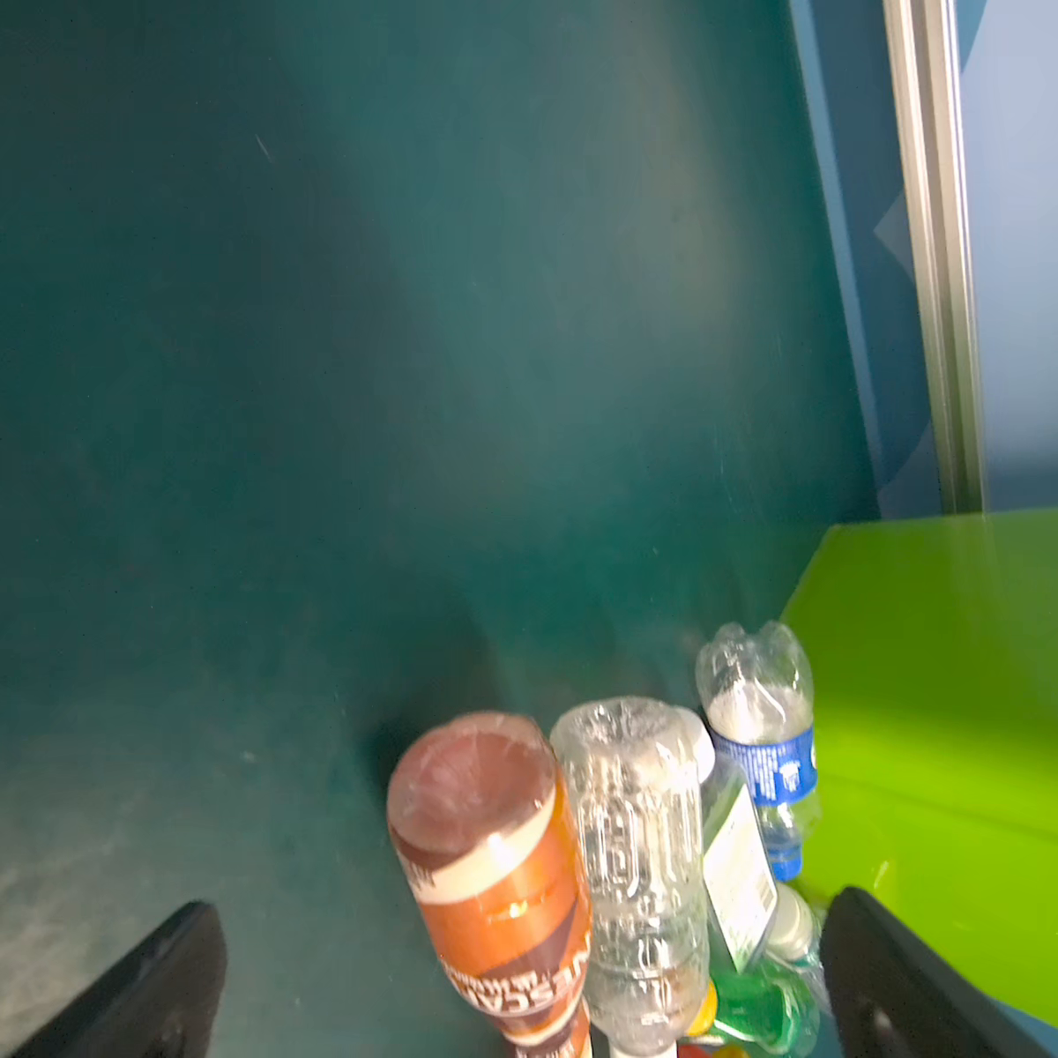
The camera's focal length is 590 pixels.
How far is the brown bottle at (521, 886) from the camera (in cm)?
17.7
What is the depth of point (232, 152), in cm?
16.2
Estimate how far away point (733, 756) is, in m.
0.331
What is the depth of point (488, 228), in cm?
22.4
